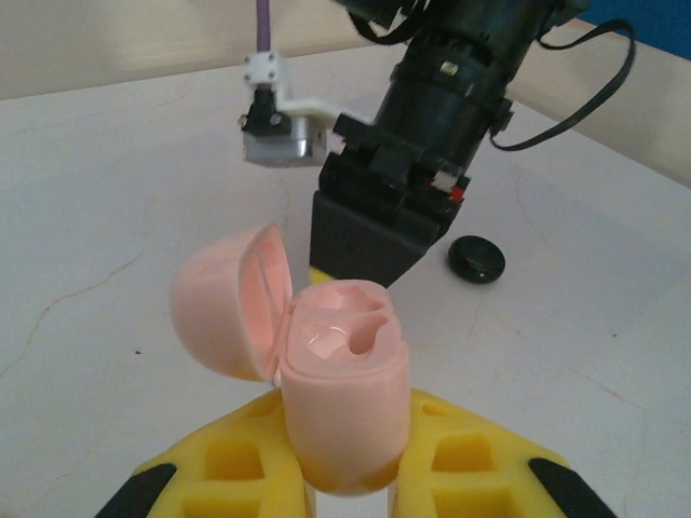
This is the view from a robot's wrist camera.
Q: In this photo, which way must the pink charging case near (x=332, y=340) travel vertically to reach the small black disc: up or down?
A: up
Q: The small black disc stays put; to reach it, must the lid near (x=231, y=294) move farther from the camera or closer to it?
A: farther
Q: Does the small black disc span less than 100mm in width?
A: Yes
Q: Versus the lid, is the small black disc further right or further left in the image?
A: right
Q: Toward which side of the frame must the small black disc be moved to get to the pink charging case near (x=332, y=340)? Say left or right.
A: left
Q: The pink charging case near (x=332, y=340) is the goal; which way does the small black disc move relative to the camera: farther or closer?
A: closer
